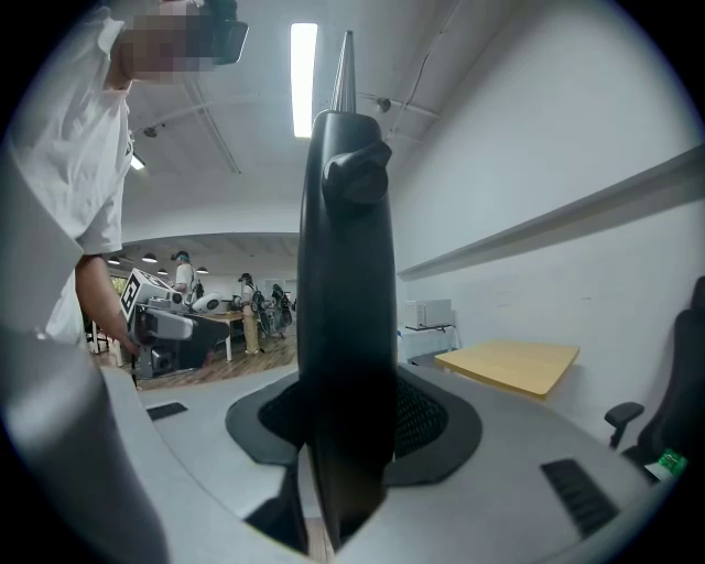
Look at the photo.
So how far away from us is the point at (466, 196) in this picture, in feet? Return JSON.
=> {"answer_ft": 4}
So how far away from us is the point at (282, 230) in this picture, in feet? Return JSON.
=> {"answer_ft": 9}
So how far away from us is the point at (252, 326) in this picture, in feet? Return JSON.
=> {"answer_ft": 9}
So how far away from us is the point at (501, 312) in this picture, in feet? Return JSON.
=> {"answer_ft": 3}
So how far away from us is the point at (488, 201) in this picture, in feet? Return JSON.
=> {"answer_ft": 3}
So how far away from us is the point at (273, 220) in this picture, in feet? Return JSON.
=> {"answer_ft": 9}
distance camera the point at (490, 242)
Report lengths in feet. Return JSON.
=> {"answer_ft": 4}
Work out how far the point at (252, 326) is from the point at (466, 196). Report lengths in feet. Return JSON.
=> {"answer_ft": 12}
